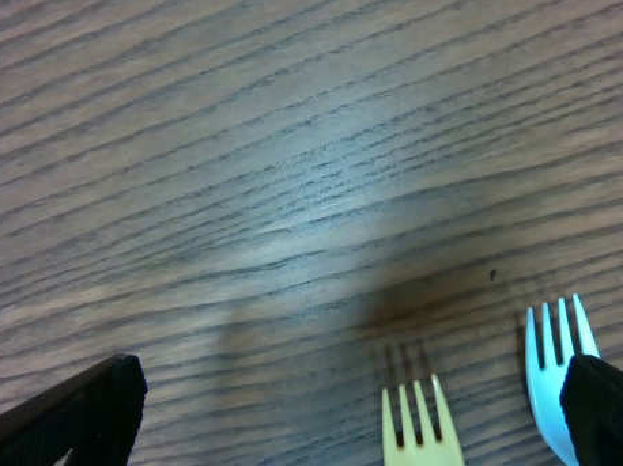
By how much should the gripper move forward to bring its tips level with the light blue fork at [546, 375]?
3.5 cm ahead.
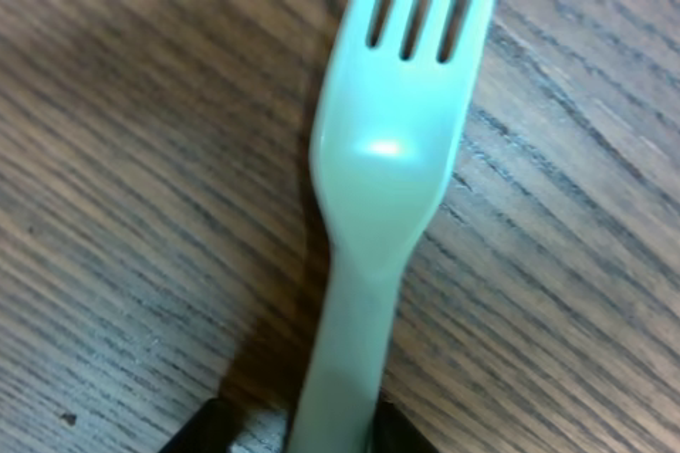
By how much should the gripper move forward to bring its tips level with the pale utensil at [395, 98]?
1.3 cm ahead.
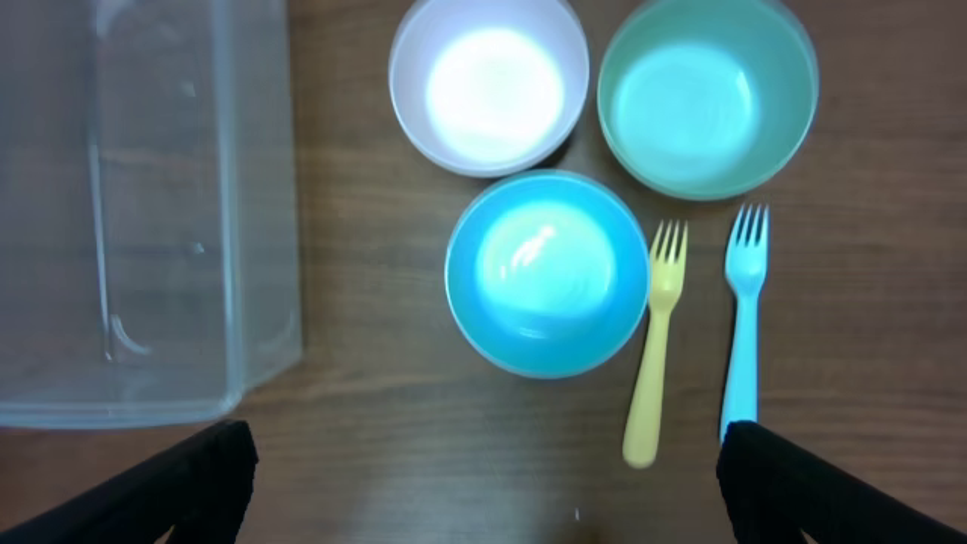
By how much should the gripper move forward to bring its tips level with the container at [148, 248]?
27.1 cm ahead.
